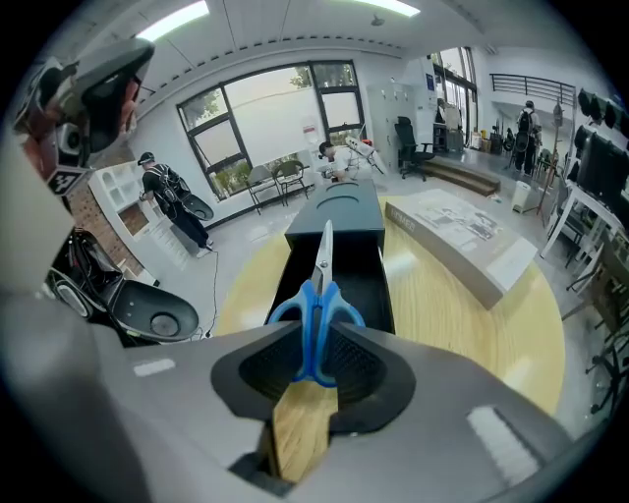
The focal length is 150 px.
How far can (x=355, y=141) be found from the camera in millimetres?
1682

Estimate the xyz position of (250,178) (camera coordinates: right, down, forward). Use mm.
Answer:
(-1160, -1230, 2325)

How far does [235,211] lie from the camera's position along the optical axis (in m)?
2.75

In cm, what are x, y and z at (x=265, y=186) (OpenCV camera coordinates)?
(-87.7, -108.4, 238.8)

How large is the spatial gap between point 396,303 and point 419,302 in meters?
0.03

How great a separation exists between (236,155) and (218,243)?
1.71 meters

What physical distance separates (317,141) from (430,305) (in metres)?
2.70

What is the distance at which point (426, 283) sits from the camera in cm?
18.7

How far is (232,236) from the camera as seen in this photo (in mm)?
2185

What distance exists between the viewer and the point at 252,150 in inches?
94.02

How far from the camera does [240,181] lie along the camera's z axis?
2650 millimetres

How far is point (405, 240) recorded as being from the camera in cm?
26.3

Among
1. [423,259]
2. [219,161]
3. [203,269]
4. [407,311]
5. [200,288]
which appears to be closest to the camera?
[407,311]

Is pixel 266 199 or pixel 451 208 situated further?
pixel 266 199

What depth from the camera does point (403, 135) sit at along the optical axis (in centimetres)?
199.7

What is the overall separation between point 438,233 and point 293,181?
7.549 feet
